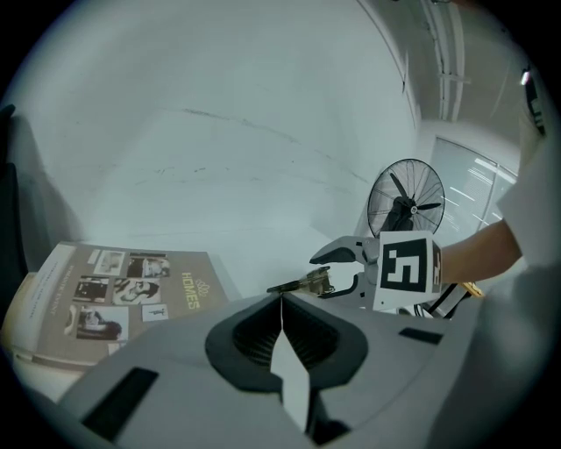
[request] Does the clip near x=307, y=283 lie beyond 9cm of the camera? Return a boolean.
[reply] true
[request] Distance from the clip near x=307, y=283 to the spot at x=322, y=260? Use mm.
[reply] approx 55mm
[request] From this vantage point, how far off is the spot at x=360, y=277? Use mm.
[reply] Roughly 173mm from the viewpoint.
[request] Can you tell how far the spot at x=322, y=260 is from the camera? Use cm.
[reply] It's about 25.2cm away.
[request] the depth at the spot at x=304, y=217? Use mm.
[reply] Somewhere near 584mm.
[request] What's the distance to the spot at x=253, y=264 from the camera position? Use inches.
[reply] 12.4in, roughly.
